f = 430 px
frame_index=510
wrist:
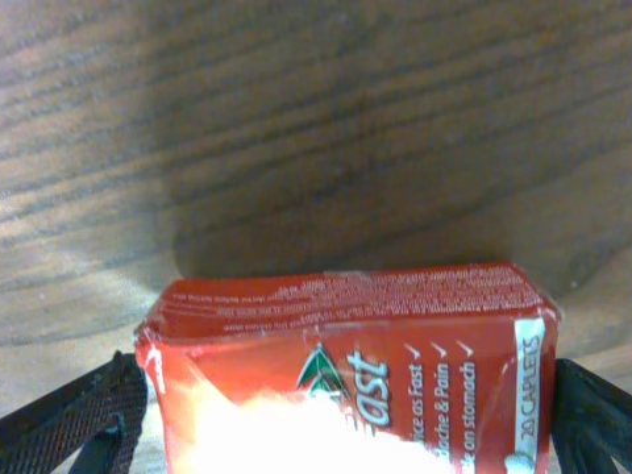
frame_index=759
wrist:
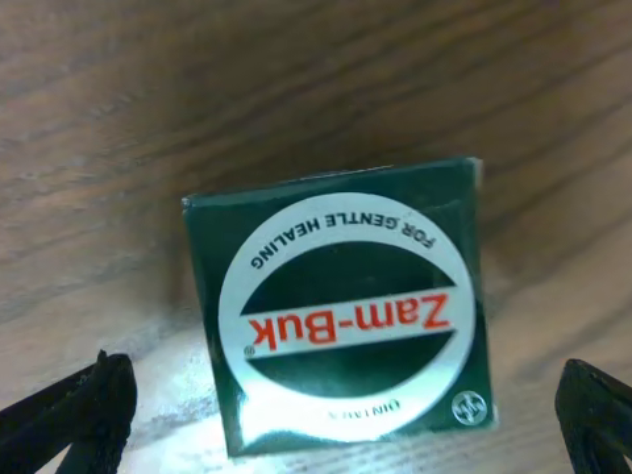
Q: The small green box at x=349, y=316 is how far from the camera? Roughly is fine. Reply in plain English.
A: The small green box at x=349, y=316 sits about 0.09 m away.
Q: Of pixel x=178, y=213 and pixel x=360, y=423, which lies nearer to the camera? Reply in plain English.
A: Going with pixel x=360, y=423.
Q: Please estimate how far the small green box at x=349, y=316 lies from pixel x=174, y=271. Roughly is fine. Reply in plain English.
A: About 0.05 m apart.
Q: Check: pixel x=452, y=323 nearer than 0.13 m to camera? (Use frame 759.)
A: Yep
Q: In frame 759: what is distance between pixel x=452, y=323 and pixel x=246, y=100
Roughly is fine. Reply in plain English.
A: About 0.07 m apart.
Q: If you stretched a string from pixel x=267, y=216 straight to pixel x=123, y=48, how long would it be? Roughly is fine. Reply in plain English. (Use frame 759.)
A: ~0.06 m
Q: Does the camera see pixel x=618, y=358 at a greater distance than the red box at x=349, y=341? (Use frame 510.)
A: Yep
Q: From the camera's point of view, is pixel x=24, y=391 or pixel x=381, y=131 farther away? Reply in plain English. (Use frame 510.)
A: That would be pixel x=24, y=391.
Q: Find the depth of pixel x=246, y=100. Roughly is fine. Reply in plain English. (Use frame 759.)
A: Roughly 0.11 m from the viewpoint.
